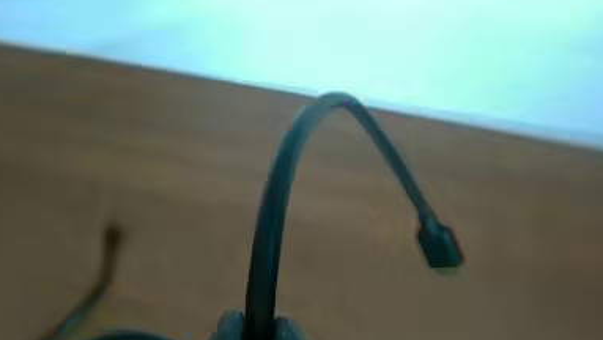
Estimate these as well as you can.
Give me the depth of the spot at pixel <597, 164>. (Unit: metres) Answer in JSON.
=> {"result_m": 0.533}
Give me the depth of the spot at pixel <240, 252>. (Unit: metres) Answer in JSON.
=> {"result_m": 0.472}
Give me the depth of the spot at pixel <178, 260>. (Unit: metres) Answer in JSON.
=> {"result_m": 0.466}
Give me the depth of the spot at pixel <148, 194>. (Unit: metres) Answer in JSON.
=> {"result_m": 0.496}
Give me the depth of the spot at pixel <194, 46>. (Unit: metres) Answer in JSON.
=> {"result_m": 0.533}
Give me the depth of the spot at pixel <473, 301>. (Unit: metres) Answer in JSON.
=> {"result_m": 0.461}
